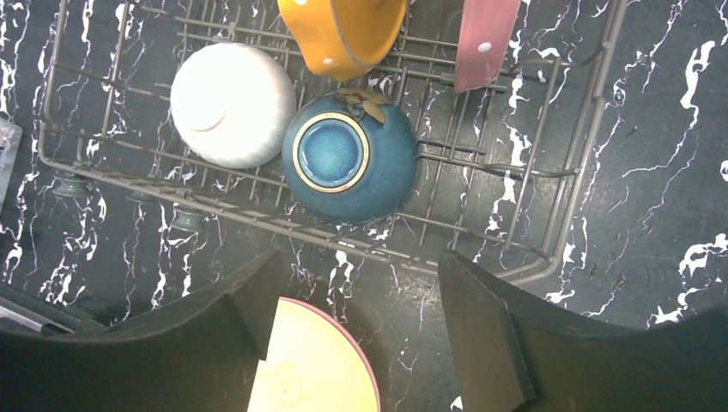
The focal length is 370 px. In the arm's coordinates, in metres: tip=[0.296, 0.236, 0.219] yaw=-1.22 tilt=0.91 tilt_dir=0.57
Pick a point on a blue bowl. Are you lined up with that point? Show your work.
Blue bowl: pixel (347, 159)
Spot straight below the gripper: (418, 231)
Offset right in the picture ≈ -0.043 m
Offset up in the picture ≈ 0.057 m
Picture right, in the arm's axes = (cos(yaw), sin(yaw)) = (cos(-1.22), sin(-1.22)) = (0.344, -0.939)
Picture up, in the arm's axes = (-sin(yaw), cos(yaw)) = (0.939, 0.344)
Move = offset right × picture right + offset up × picture up = -0.043 × (0.344, -0.939) + 0.057 × (0.939, 0.344) = (0.039, 0.060) m
Target = tip + move = (0.296, 0.236) + (0.039, 0.060) = (0.335, 0.296) m
Length of the move = √(0.039² + 0.060²) = 0.072 m
Lined up (within 0.02 m)? 0.072 ≥ 0.02, so no
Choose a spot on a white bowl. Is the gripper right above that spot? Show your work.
White bowl: pixel (232, 103)
Spot straight below the gripper: (418, 231)
Offset right in the picture ≈ -0.142 m
Offset up in the picture ≈ 0.107 m
Picture right, in the arm's axes = (cos(yaw), sin(yaw)) = (cos(-1.22), sin(-1.22)) = (0.344, -0.939)
Picture up, in the arm's axes = (-sin(yaw), cos(yaw)) = (0.939, 0.344)
Move = offset right × picture right + offset up × picture up = -0.142 × (0.344, -0.939) + 0.107 × (0.939, 0.344) = (0.052, 0.170) m
Target = tip + move = (0.296, 0.236) + (0.052, 0.170) = (0.348, 0.406) m
Length of the move = √(0.052² + 0.170²) = 0.178 m
Lined up (within 0.02 m)? 0.178 ≥ 0.02, so no
